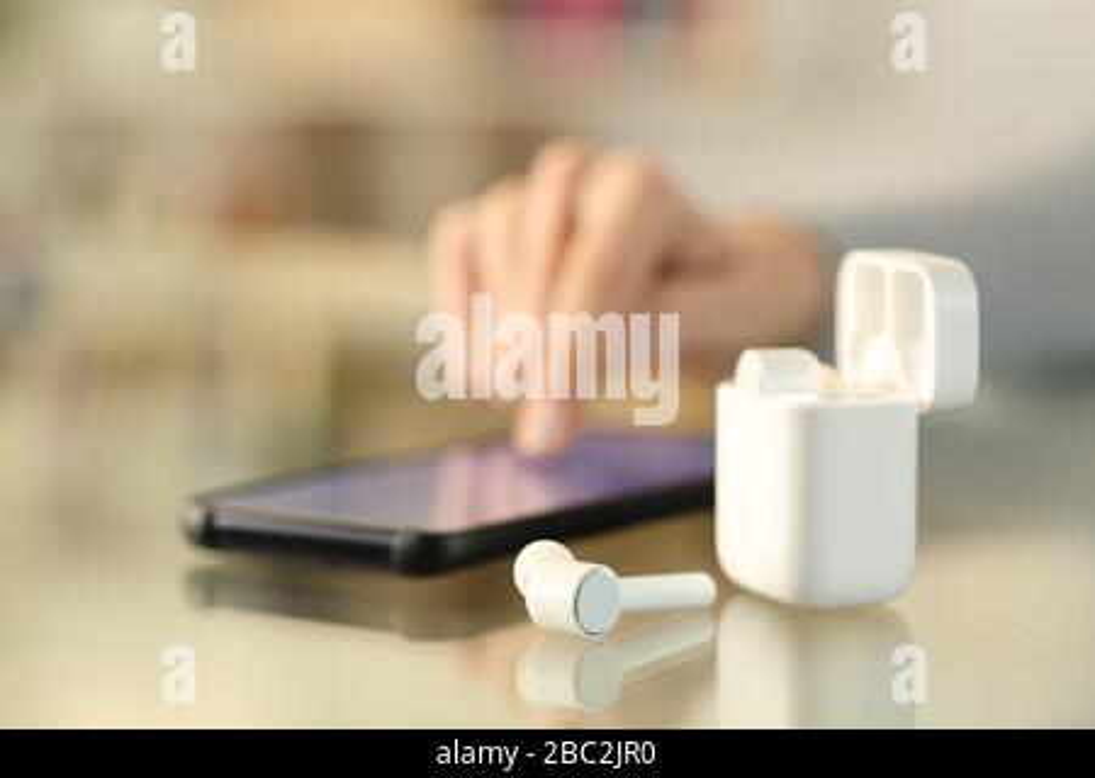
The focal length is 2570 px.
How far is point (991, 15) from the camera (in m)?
0.87
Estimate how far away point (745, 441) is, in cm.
52.9
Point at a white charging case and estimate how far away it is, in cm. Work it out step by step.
Position in the image: (843, 436)
Endpoints: (765, 594), (930, 256)
Apparent size = sqrt((930 - 765)^2 + (594 - 256)^2) = 376 px
Physical size: about 7.7 cm
Distance = focal length * physical size / apparent size = 2570 * 7.7 / 376 = 52.6 cm
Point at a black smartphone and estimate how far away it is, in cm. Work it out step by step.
Position in the image: (456, 499)
Endpoints: (188, 528), (709, 475)
Apparent size = sqrt((709 - 188)^2 + (528 - 475)^2) = 524 px
Physical size: about 11.8 cm
Distance = focal length * physical size / apparent size = 2570 * 11.8 / 524 = 57.9 cm
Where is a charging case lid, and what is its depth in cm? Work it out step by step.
Position in the image: (908, 327)
Endpoints: (860, 251), (957, 407)
Apparent size = sqrt((957 - 860)^2 + (407 - 251)^2) = 184 px
Physical size: about 3.9 cm
Distance = focal length * physical size / apparent size = 2570 * 3.9 / 184 = 54.5 cm
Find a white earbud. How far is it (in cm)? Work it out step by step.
Position in the image: (597, 592)
Endpoints: (517, 584), (714, 599)
Apparent size = sqrt((714 - 517)^2 + (599 - 584)^2) = 198 px
Physical size: about 3.9 cm
Distance = focal length * physical size / apparent size = 2570 * 3.9 / 198 = 50.6 cm
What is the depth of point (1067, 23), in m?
0.84
